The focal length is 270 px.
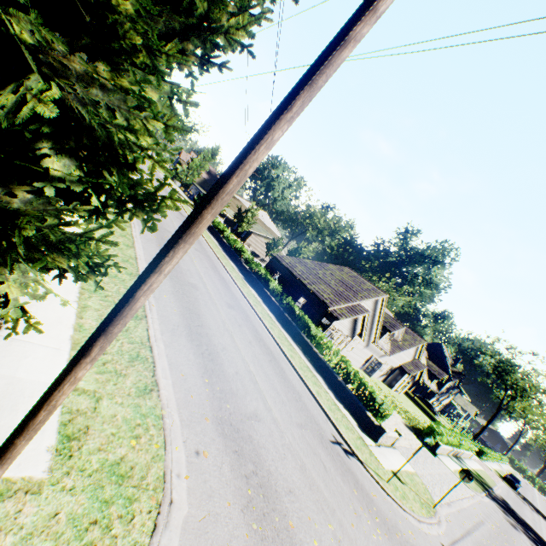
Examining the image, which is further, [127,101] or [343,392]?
[343,392]

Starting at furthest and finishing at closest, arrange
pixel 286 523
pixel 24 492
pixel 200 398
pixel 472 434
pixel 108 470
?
1. pixel 472 434
2. pixel 200 398
3. pixel 286 523
4. pixel 108 470
5. pixel 24 492

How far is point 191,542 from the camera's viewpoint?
4.24 metres

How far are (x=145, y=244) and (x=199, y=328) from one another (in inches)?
253

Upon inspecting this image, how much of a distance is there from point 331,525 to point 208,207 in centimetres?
828

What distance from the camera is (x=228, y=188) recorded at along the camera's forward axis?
8.62ft

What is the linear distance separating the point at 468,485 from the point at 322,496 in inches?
884

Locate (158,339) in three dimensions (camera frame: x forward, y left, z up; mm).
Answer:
(8109, 3408, -1964)

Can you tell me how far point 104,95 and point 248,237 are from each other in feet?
183

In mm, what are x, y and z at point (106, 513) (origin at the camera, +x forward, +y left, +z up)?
(3707, 2265, -3261)

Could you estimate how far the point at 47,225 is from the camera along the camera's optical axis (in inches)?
126

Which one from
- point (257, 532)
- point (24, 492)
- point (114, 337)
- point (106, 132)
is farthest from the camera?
point (257, 532)

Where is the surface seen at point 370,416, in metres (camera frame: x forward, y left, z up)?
(14.56, -5.21, -7.67)

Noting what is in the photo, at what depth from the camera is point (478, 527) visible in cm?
1473

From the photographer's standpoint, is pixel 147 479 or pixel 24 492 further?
pixel 147 479

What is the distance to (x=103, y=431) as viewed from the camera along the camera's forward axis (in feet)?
15.1

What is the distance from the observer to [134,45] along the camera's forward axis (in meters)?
4.09

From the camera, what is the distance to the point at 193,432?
240 inches

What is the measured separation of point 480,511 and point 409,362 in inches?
783

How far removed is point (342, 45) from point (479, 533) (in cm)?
2173

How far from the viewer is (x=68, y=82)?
2.81 meters

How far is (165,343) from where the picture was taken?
818 centimetres

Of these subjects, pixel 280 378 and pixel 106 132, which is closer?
pixel 106 132
